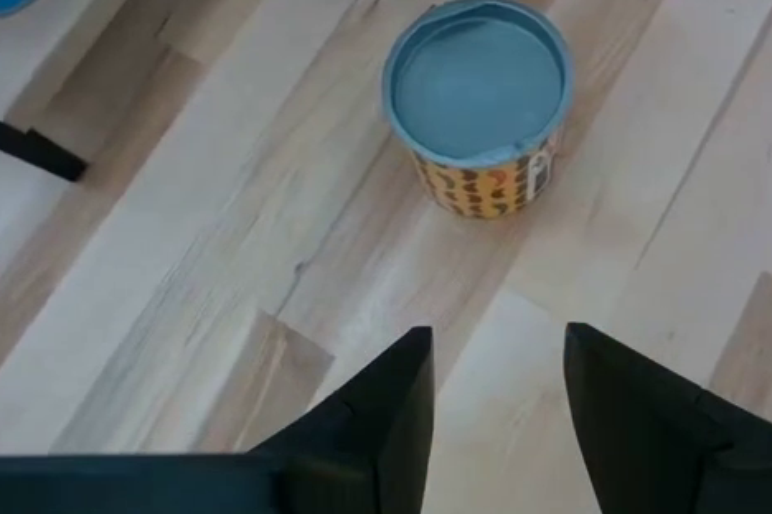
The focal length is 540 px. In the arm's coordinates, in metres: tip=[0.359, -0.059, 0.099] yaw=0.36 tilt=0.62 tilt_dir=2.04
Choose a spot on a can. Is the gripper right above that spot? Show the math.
Can: at (479, 66)
Where the gripper would land: (496, 375)
Offset right in the picture ~ -0.004 m
Offset up in the picture ~ 0.104 m
Picture right, in the arm's axes = (cos(yaw), sin(yaw)) = (cos(0.36), sin(0.36)) = (0.936, 0.352)
Picture up, in the arm's axes = (-sin(yaw), cos(yaw)) = (-0.352, 0.936)
Move = offset right * picture right + offset up * picture up = -0.004 * (0.936, 0.352) + 0.104 * (-0.352, 0.936) = (-0.040, 0.096) m
New position = tip + move = (0.359, -0.059) + (-0.040, 0.096) = (0.319, 0.037) m
Distance to move = sqrt((-0.040)**2 + 0.096**2) = 0.104 m
Lined up (within 0.02 m)? 0.104 >= 0.02, so no
